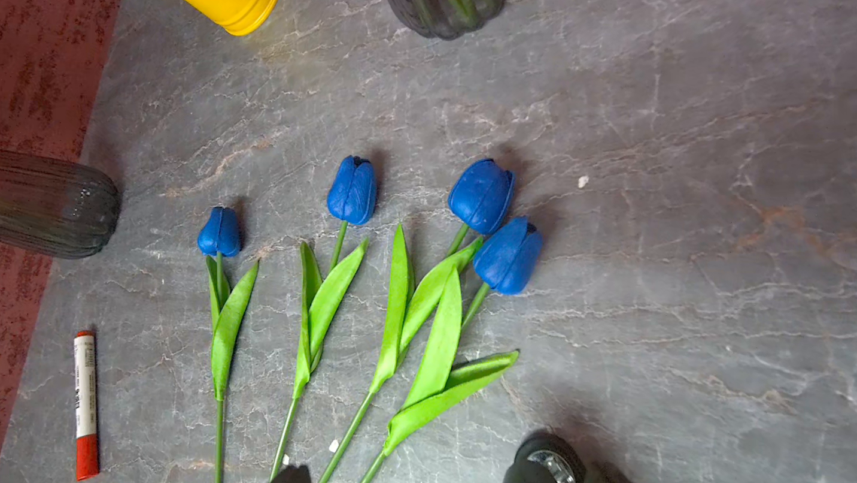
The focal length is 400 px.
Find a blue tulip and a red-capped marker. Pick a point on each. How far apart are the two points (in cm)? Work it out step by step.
Blue tulip: pixel (351, 199), depth ~ 28.6 cm
Red-capped marker: pixel (84, 341), depth ~ 44.0 cm
Gap in the image plane ~ 34.9 cm
Depth gap = 44.0 - 28.6 = 15.4 cm
Distance = sqrt(gap in the image plane**2 + depth gap**2) = sqrt(34.9**2 + 15.4**2) = 38.1 cm
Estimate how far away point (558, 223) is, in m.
0.248
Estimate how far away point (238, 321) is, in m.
0.348
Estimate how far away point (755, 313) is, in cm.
19.9
